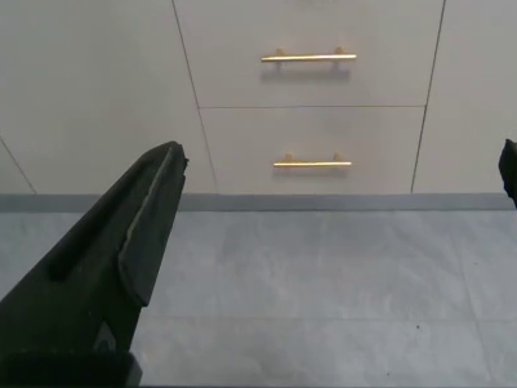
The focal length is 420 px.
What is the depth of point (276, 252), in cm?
90.5
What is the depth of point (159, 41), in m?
0.71
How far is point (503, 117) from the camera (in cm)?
79.9
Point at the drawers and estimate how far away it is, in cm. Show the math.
Position in the image: (310, 43)
Edges: (186, 41), (433, 41)
Span in pixels = 433 - 186 = 247 px
Physical span ~ 41.3 cm
Distance = focal length * physical span / span in pixels = 420 * 41.3 / 247 = 70.2 cm
